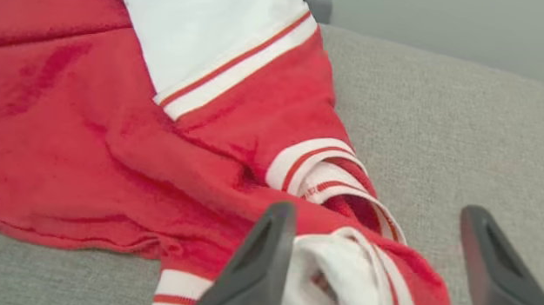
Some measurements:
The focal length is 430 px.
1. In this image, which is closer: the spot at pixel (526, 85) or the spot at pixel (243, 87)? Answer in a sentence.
For the spot at pixel (526, 85) versus the spot at pixel (243, 87), closer to the camera is the spot at pixel (243, 87).
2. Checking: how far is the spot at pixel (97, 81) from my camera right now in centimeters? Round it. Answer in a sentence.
In this image, the depth of the spot at pixel (97, 81) is roughly 25cm.
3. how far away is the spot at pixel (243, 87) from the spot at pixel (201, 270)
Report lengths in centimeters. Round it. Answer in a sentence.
The distance separating the spot at pixel (201, 270) and the spot at pixel (243, 87) is roughly 9cm.
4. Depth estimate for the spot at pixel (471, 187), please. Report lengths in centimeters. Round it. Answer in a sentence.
Looking through the camera, the spot at pixel (471, 187) is about 23cm away.
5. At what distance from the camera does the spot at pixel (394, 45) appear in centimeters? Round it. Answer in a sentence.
Measured from the camera, the spot at pixel (394, 45) is 35cm away.
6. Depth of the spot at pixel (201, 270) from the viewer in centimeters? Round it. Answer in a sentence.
As far as I can tell, the spot at pixel (201, 270) is 18cm from the camera.
